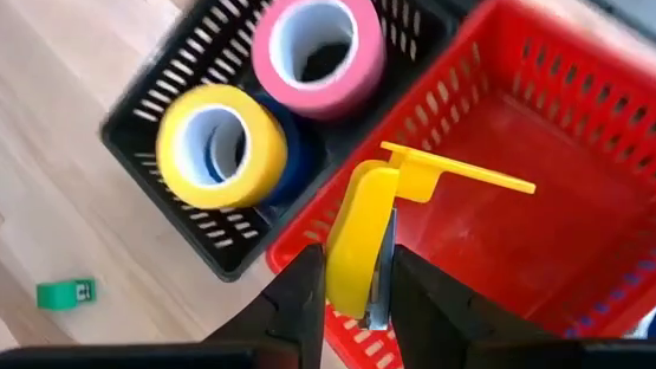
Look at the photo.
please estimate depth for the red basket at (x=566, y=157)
7.2 in
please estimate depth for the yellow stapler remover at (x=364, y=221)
3.6 in
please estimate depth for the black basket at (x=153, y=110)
8.3 in
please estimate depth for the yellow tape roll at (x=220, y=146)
8.1 in
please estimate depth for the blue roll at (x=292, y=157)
7.8 in
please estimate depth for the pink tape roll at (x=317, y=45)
8.7 in
